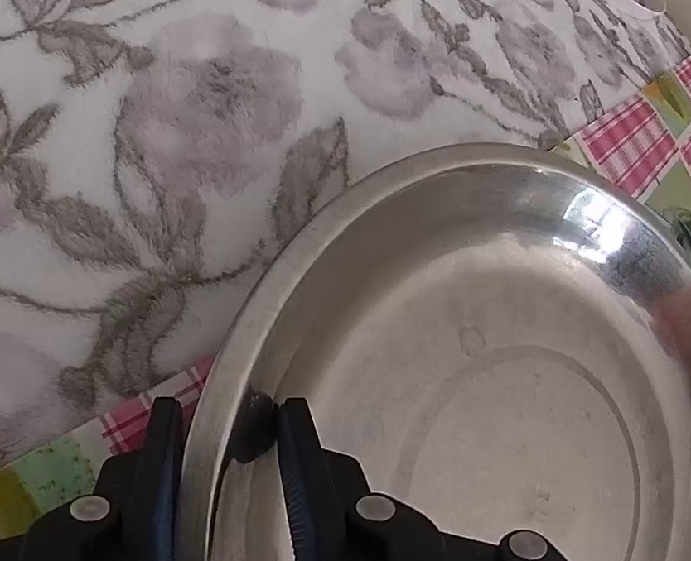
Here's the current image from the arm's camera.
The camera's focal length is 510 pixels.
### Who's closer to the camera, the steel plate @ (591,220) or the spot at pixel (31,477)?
spot at pixel (31,477)

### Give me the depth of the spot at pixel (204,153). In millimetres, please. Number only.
151

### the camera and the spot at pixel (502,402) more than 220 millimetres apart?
no

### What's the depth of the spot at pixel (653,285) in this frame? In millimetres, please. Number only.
183

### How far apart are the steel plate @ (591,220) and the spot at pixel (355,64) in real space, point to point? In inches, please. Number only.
4.3

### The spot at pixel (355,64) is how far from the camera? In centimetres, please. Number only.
19.0

